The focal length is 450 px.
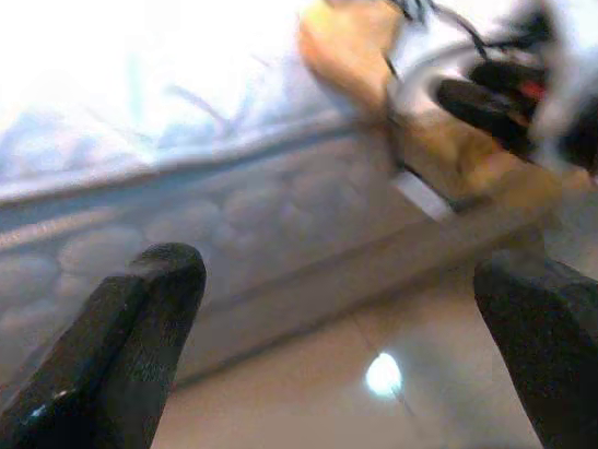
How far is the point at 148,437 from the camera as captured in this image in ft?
0.253

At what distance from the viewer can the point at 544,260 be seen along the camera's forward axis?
0.088 meters

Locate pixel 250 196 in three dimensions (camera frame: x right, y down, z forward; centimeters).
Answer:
(-4.2, -2.5, 39.6)

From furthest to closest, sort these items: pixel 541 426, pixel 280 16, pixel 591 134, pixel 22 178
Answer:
pixel 280 16, pixel 22 178, pixel 591 134, pixel 541 426

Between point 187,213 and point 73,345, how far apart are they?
0.318 metres

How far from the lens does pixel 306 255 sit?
535mm

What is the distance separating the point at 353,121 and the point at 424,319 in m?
0.589

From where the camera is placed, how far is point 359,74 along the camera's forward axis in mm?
350

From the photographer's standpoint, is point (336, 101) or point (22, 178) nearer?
point (22, 178)

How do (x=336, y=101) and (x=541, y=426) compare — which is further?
(x=336, y=101)

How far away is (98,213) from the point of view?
329mm

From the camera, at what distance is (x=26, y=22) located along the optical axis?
289 millimetres

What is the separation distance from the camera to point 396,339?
2.776ft

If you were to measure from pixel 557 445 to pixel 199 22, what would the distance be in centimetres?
34.2

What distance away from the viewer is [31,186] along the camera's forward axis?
0.939ft

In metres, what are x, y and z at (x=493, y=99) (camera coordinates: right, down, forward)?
(0.133, -0.085, 0.300)

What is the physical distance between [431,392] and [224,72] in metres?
0.700

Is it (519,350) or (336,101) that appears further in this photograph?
(336,101)

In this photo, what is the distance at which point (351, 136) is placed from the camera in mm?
401

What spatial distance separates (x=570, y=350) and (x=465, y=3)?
0.376m

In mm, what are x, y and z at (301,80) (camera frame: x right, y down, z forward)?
(2, -115, 355)

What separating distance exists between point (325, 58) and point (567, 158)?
0.187 metres

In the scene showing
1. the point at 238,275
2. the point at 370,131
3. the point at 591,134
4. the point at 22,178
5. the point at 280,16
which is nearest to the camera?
the point at 591,134
